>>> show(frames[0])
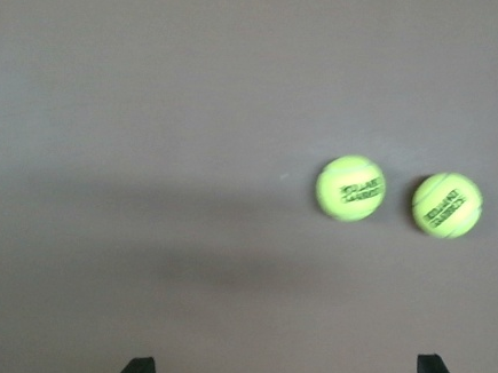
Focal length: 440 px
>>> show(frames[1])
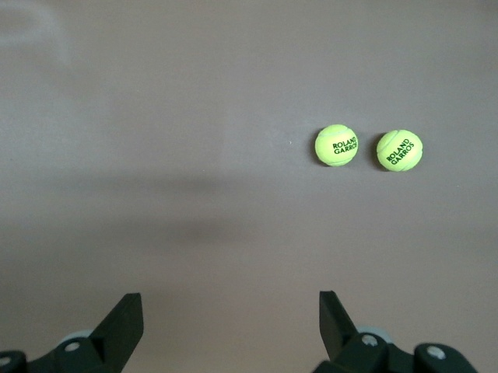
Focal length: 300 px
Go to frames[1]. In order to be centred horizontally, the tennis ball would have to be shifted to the left.
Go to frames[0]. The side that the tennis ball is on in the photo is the right.
